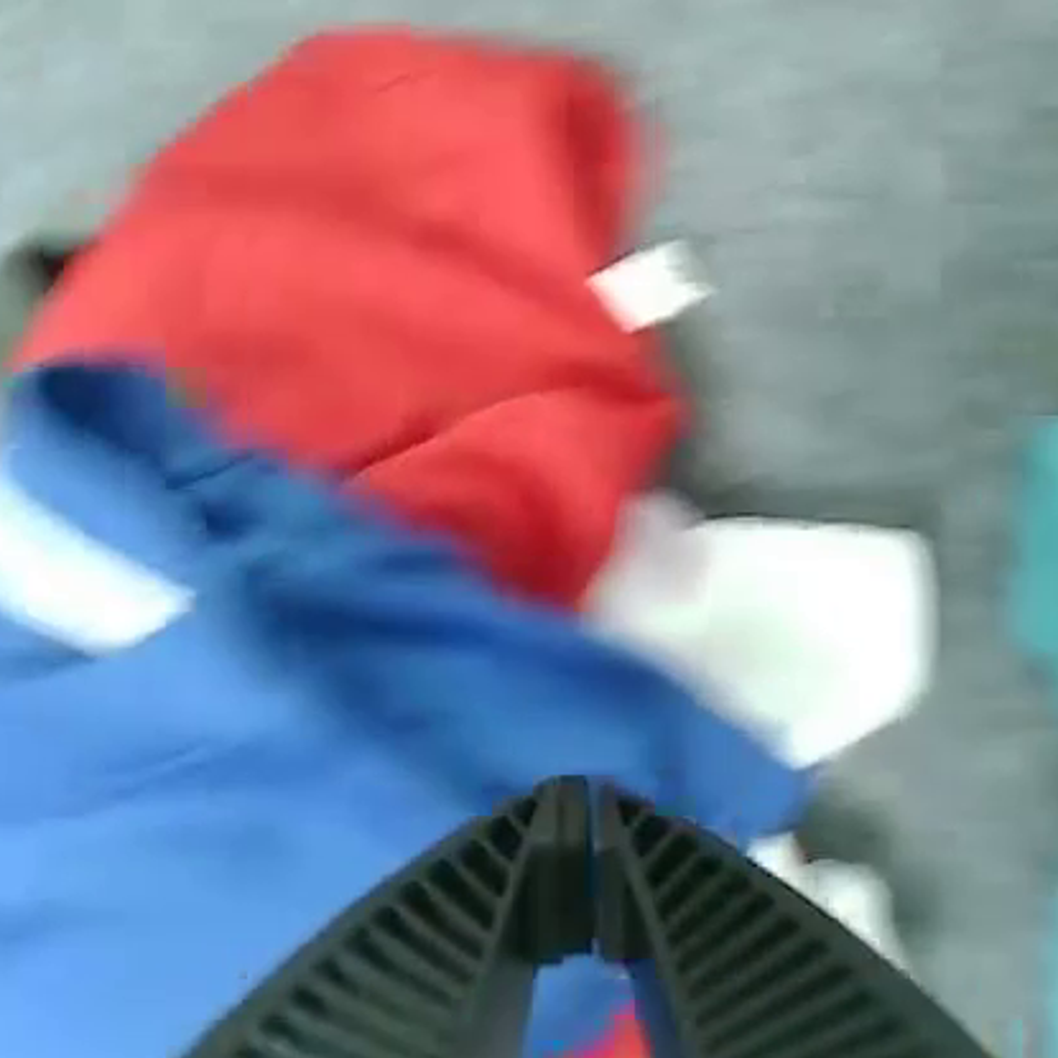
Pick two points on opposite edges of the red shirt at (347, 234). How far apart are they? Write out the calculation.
Physical span ≈ 11.8 cm
Opposite edges: (162, 152), (667, 377)
Apparent span = √((667 − 162)² + (377 − 152)²) = 553 px
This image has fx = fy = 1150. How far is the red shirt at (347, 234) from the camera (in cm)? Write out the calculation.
Depth = focal length × physical span / apparent span = 1150 × 11.8 / 553 = 24.5 cm
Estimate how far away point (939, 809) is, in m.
0.259
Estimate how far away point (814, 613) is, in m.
0.230
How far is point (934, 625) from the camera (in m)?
0.258
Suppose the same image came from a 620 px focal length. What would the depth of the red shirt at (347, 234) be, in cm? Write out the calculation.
Depth = focal length × physical span / apparent span = 620 × 11.8 / 553 = 13.2 cm
